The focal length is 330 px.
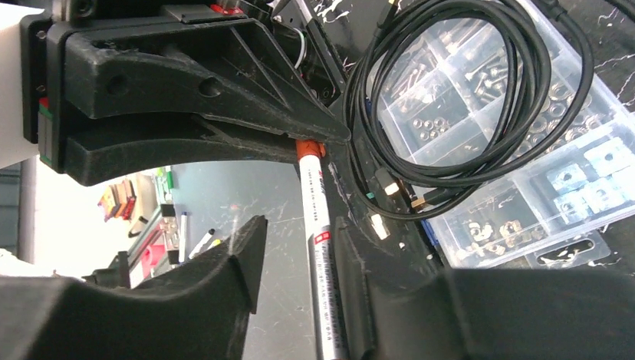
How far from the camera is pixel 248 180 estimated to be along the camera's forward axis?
0.522 metres

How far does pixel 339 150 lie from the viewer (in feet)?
1.275

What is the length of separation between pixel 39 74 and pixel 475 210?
27.8 cm

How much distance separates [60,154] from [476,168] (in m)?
0.224

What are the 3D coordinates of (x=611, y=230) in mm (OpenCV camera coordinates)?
(190, 33, 213)

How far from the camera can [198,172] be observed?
2.139 ft

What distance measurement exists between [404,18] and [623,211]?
7.84 inches

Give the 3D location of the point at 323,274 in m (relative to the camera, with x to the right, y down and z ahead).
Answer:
(0.002, 0.033, 0.115)

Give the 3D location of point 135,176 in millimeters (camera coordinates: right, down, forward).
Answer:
(-1114, -18, 2015)

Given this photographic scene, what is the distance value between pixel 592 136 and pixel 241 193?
44.1 cm

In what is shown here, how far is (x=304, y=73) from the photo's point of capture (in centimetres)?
43.0

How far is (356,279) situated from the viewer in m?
0.076

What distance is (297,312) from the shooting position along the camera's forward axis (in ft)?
1.379

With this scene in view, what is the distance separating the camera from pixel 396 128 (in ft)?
0.940

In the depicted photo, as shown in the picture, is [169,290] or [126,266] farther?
[126,266]

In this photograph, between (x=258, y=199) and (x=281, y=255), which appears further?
(x=258, y=199)

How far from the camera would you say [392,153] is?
10.94 inches

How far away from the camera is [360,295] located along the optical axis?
7.0cm

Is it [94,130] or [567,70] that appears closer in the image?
[94,130]

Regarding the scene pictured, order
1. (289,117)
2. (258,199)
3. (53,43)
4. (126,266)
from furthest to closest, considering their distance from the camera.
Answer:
1. (126,266)
2. (258,199)
3. (289,117)
4. (53,43)

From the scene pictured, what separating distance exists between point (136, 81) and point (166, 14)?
4.4 centimetres

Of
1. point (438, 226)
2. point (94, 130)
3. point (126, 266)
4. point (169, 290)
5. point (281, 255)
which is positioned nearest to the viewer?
point (169, 290)

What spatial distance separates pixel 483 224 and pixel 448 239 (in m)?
0.035
